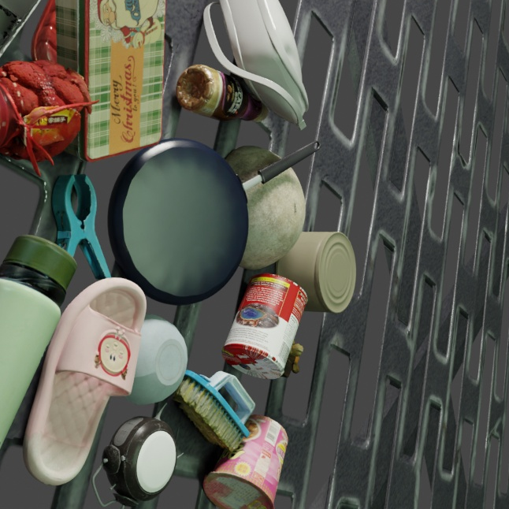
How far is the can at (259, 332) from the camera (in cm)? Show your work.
Edges: (282, 276), (249, 375)
Actual size parallel to the image plane ~ 14.2 cm
Size in pixels = sqrt((282 - 249)**2 + (375 - 276)**2) = 104 px
Focal length ~ 720 px
Distance from the camera = focal length * actual size / size in pixels = 720 * 14.2 / 104 = 98.3 cm
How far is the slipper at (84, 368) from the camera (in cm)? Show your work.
Edges: (114, 277), (57, 485)
Actual size parallel to the image plane ~ 22.2 cm
Size in pixels = sqrt((114 - 57)**2 + (485 - 277)**2) = 216 px
Distance from the camera = focal length * actual size / size in pixels = 720 * 22.2 / 216 = 74.0 cm
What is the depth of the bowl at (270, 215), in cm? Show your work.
Edges: (249, 145), (266, 267)
Actual size parallel to the image plane ~ 17.2 cm
Size in pixels = sqrt((266 - 249)**2 + (267 - 145)**2) = 123 px
Distance from the camera = focal length * actual size / size in pixels = 720 * 17.2 / 123 = 100.7 cm
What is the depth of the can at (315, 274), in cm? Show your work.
Edges: (316, 231), (316, 311)
Actual size parallel to the image plane ~ 12.4 cm
Size in pixels = 311 - 231 = 80 px
Distance from the camera = focal length * actual size / size in pixels = 720 * 12.4 / 80 = 111.6 cm
